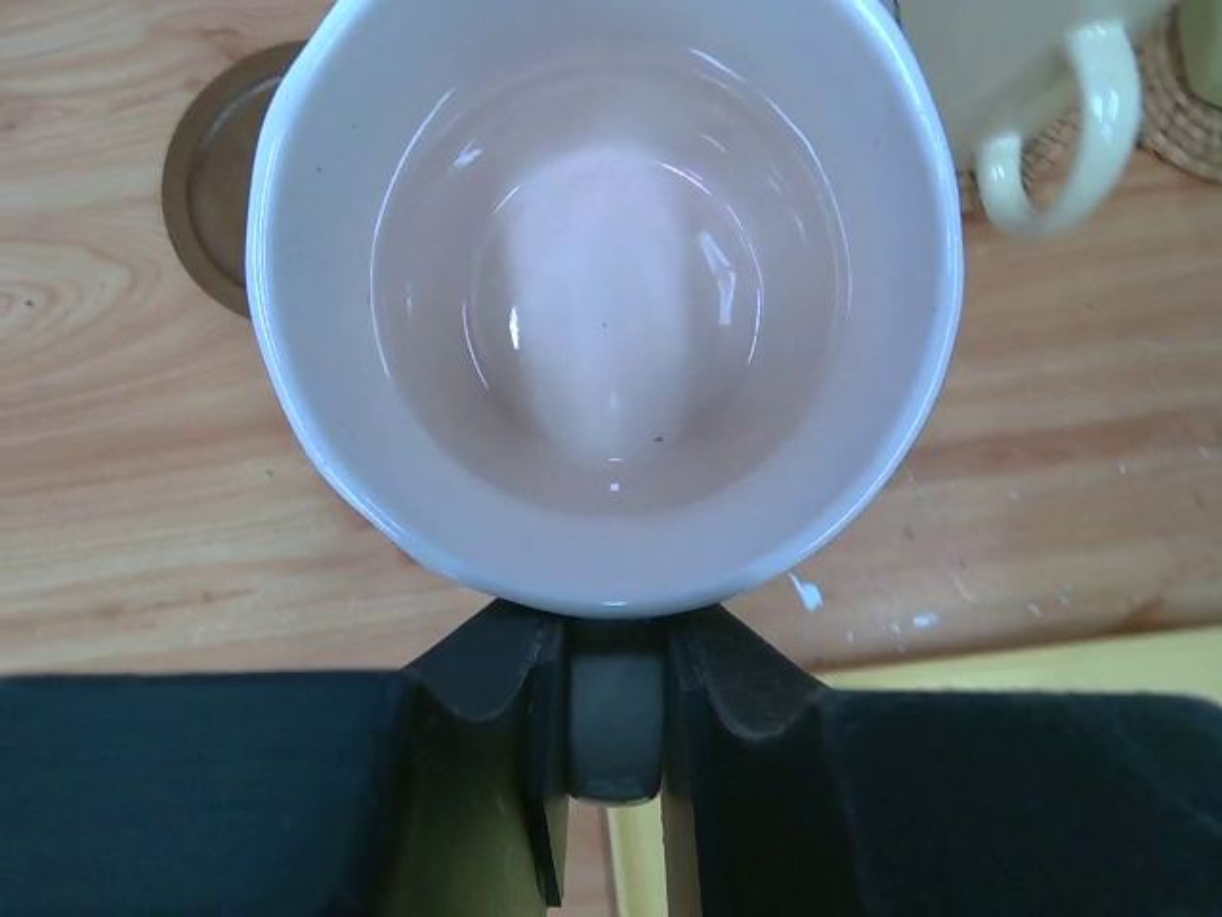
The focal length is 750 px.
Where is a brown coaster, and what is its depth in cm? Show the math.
Pixel: (210, 157)
Endpoints: (197, 281), (241, 60)
Size in pixels = √((241 - 197)² + (281 - 60)²) = 225 px
Physical size ≈ 8.6 cm
Distance = focal length × physical size / size in pixels = 750 × 8.6 / 225 = 28.7 cm
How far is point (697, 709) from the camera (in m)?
0.070
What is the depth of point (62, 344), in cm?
28.3
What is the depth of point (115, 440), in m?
0.279
